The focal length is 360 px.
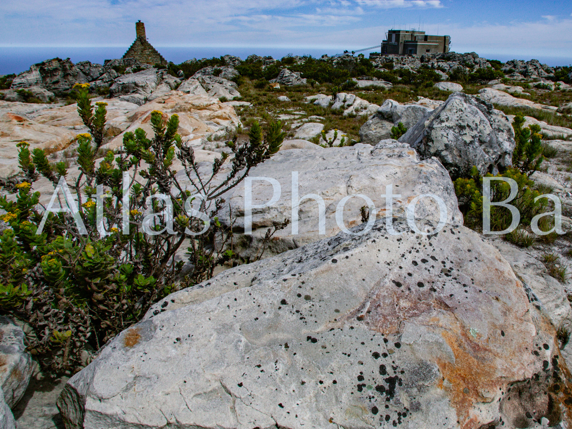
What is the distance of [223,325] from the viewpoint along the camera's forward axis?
8.07 feet

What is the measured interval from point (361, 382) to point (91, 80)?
35382 millimetres

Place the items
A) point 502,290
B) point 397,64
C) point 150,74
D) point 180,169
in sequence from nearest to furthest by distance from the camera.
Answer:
1. point 502,290
2. point 180,169
3. point 150,74
4. point 397,64

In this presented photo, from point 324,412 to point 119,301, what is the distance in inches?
79.1

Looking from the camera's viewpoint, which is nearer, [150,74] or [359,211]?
[359,211]

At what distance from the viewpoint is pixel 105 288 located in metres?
3.06

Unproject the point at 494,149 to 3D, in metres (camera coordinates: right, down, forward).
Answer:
(4.71, -1.46, 7.49)

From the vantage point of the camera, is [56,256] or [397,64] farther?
[397,64]

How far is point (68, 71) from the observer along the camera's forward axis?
30.8m

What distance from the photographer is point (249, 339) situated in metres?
2.36

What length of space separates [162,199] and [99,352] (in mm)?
2063

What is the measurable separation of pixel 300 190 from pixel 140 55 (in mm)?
43886

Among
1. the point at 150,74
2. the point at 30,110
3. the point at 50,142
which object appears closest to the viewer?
the point at 50,142

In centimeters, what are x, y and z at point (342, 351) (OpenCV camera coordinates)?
(36, 83, 222)

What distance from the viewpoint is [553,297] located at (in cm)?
371

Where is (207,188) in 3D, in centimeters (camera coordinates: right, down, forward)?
(-109, -39, 567)

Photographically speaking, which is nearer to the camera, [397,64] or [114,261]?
[114,261]

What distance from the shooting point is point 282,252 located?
4348 mm

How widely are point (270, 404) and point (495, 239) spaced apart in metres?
4.81

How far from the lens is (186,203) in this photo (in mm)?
4202

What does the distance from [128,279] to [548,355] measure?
345cm

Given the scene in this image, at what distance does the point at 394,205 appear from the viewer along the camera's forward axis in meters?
4.46

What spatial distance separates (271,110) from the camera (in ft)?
63.2
